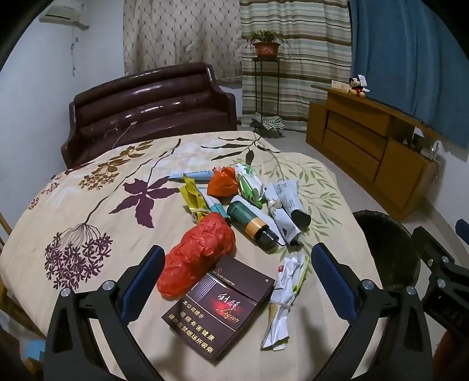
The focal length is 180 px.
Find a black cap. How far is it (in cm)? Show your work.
Location: (267, 240)
Edge pixels: (260, 247), (273, 232)
Size in pixels = √((273 - 260)² + (247 - 232)²) = 20 px
Actual size ≈ 2.1 cm
Distance = focal length · actual size / size in pixels = 180 · 2.1 / 20 = 18.9 cm
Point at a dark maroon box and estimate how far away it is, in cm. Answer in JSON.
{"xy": [217, 308], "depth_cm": 12.3}
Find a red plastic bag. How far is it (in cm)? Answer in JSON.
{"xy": [202, 245], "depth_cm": 14.9}
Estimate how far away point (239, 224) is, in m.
0.208
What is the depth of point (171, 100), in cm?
184.1
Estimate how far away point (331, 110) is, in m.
1.301
